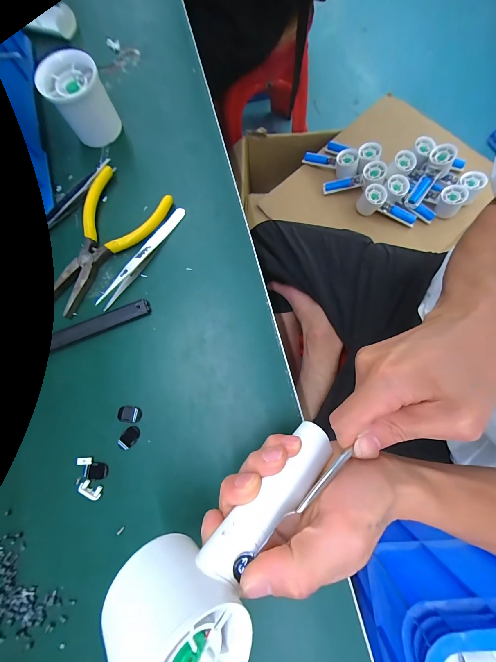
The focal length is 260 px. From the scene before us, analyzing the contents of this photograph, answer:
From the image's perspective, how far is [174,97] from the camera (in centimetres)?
29.3

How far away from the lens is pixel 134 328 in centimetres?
24.5

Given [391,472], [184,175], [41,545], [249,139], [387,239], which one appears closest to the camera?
[391,472]

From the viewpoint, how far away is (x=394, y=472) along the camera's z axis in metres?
0.172

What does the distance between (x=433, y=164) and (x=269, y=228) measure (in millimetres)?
477

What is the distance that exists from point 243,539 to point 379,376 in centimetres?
12.0

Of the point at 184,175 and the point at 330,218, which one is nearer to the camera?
the point at 184,175

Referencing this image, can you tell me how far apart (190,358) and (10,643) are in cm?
25.2

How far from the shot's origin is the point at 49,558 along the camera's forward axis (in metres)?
0.209

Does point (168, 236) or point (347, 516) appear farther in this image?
point (168, 236)

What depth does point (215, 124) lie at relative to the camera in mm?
282

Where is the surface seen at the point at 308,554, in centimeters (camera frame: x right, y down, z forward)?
(3.1, 11.4, 13.3)

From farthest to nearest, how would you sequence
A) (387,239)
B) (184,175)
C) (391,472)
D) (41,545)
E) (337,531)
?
(387,239) → (184,175) → (41,545) → (391,472) → (337,531)

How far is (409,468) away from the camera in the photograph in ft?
0.611

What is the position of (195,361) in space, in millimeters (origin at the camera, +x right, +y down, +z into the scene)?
(-49, 29, 242)

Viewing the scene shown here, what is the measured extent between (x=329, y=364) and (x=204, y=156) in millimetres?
370

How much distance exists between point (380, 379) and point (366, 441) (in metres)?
0.042

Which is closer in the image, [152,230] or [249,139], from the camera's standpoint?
[152,230]

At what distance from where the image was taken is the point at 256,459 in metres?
0.169

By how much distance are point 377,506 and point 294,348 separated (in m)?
0.486

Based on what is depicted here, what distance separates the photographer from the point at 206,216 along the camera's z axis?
266 mm

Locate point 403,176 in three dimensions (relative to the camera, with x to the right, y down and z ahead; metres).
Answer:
(0.404, -0.402, 0.677)

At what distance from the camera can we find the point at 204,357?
0.795ft
